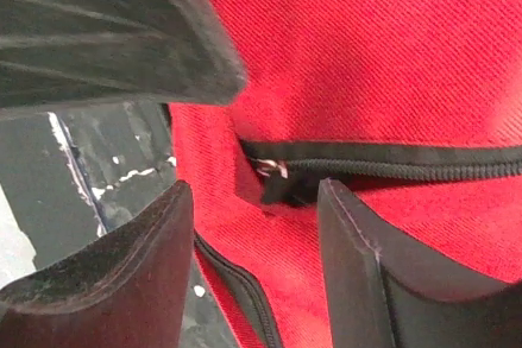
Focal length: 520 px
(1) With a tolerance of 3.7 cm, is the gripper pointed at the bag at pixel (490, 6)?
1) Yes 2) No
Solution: 2)
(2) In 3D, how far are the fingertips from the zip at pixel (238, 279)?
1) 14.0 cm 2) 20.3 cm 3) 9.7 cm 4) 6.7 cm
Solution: 3)
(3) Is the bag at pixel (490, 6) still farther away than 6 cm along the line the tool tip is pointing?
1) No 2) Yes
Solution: 1)
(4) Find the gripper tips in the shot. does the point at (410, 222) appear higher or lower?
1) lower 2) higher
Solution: 1)
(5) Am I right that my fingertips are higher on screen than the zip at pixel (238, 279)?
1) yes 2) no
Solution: 1)
